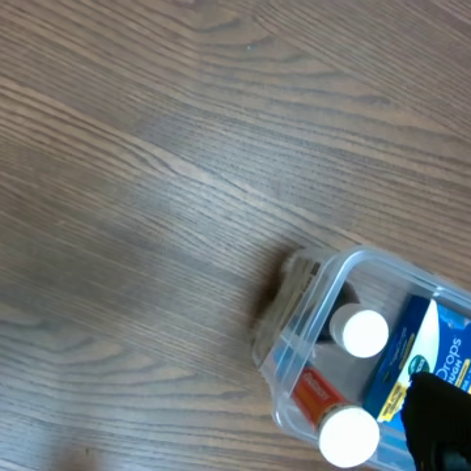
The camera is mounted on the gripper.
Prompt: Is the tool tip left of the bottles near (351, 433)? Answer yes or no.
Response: Yes

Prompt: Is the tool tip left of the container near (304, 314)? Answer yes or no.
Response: Yes

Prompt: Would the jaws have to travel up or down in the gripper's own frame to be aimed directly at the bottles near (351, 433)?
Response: Down

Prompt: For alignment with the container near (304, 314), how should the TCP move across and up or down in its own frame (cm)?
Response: Right 7.4 centimetres and down 10.8 centimetres

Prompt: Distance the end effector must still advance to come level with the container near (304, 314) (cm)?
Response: 17.3 centimetres

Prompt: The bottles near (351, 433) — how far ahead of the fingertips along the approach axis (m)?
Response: 0.091 metres

